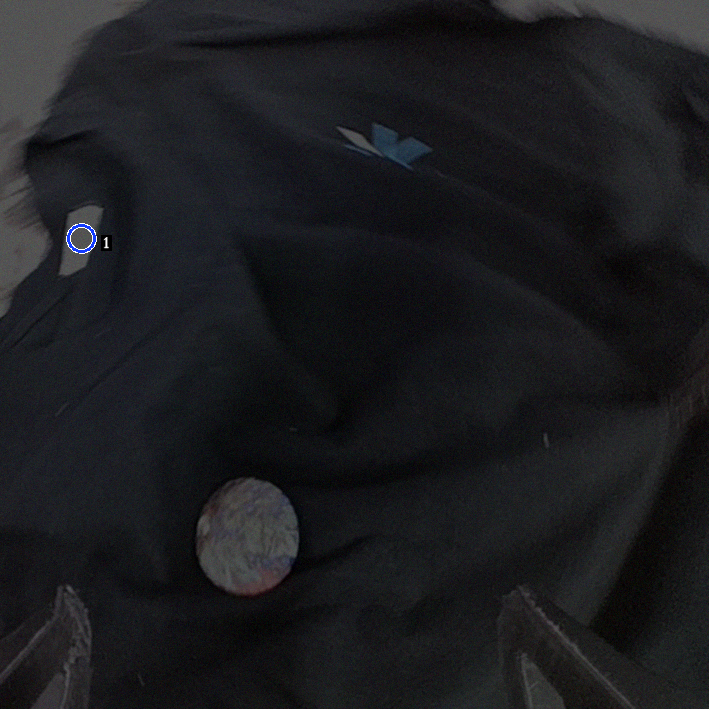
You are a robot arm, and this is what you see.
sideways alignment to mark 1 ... Left 108 mm.
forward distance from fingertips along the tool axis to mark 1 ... 182 mm.
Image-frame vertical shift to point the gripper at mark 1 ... Up.
